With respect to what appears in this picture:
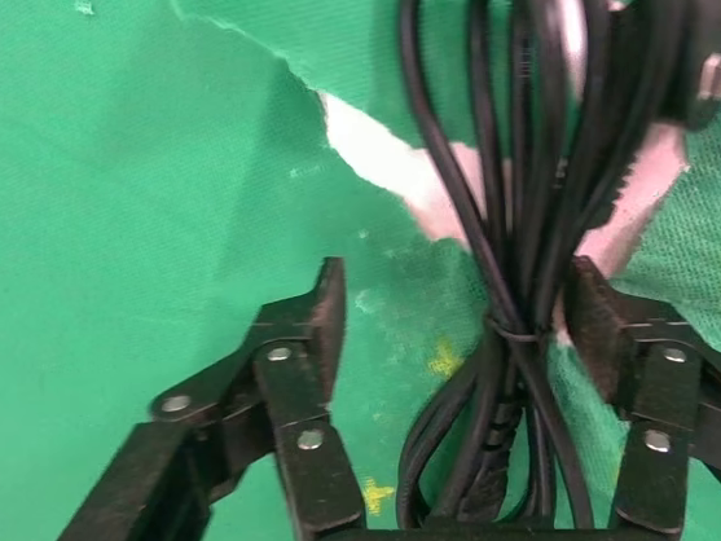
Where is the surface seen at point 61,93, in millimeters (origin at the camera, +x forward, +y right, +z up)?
(206, -103, 61)

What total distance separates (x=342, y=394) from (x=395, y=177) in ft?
0.263

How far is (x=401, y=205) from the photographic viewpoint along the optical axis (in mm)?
174

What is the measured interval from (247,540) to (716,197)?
0.220 m

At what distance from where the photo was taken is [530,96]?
13.8 cm

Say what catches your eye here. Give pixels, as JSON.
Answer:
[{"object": "power cord", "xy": [519, 207]}]

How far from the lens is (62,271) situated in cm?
23.1

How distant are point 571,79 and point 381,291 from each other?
0.087 m

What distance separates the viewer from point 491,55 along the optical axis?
0.466 feet

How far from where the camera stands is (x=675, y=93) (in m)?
0.121

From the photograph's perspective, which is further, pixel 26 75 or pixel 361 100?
pixel 26 75

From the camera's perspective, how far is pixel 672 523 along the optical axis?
0.074m

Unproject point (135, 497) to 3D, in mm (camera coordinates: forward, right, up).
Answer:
(88, -33, -34)

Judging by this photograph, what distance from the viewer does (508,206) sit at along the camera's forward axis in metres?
0.151

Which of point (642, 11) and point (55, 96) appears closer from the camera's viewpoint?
point (642, 11)

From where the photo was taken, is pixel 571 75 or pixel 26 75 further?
pixel 26 75

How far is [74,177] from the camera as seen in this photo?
0.215m

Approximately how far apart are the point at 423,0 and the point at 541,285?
0.269ft
